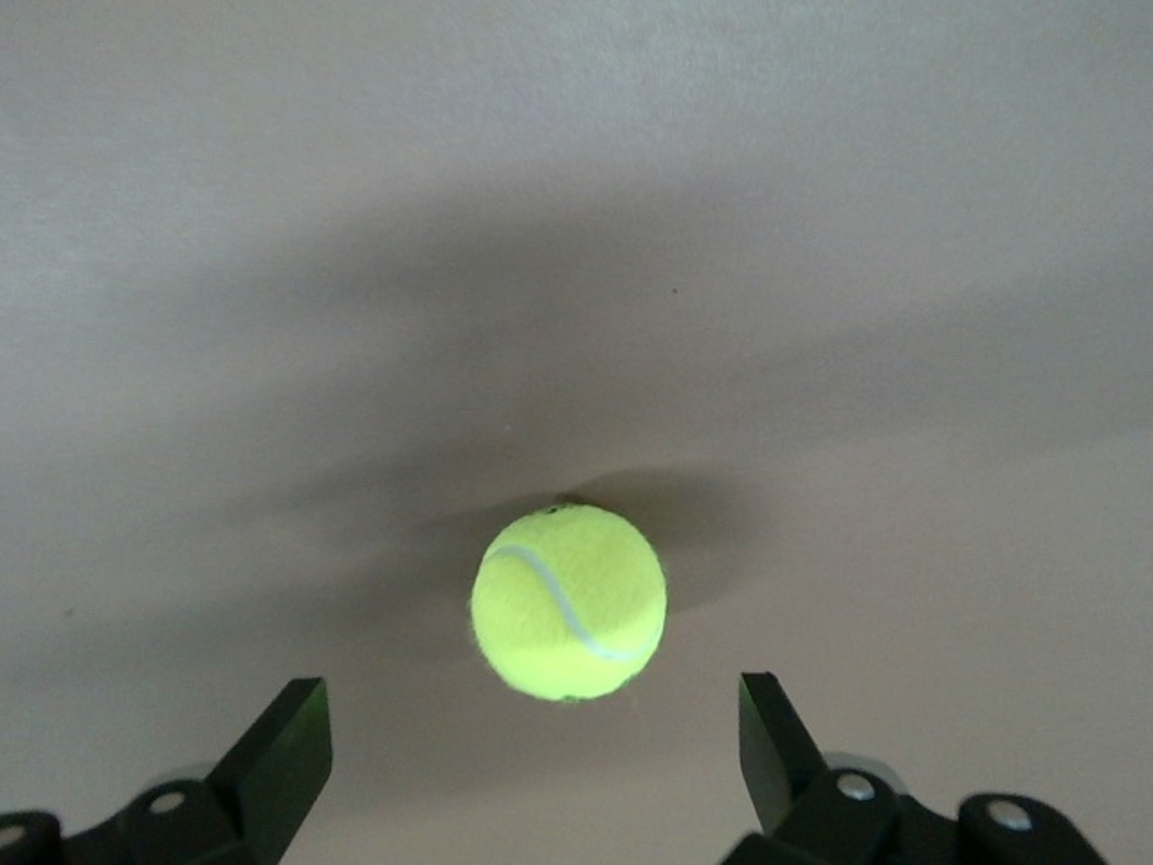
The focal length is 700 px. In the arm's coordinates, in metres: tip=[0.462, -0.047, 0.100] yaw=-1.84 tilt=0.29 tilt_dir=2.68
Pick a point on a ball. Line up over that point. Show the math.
Ball: pixel (566, 604)
Spot straight below the gripper: (558, 522)
Error right in the image ≈ 0.004 m
Error up in the image ≈ -0.017 m
Image right, in the arm's axes = (cos(yaw), sin(yaw)) = (cos(-1.84), sin(-1.84)) = (-0.266, -0.964)
Image up, in the arm's axes = (-sin(yaw), cos(yaw)) = (0.964, -0.266)
Move = error right · image right + error up · image up = 0.004 · (-0.266, -0.964) + (-0.017) · (0.964, -0.266) = (-0.017, 0.001) m
Goal = tip + move = (0.462, -0.047) + (-0.017, 0.001) = (0.445, -0.046) m
Length of the move = √((-0.017)² + 0.001²) = 0.017 m
Lined up before moving (within 0.02 m)? 0.017 < 0.02, so yes
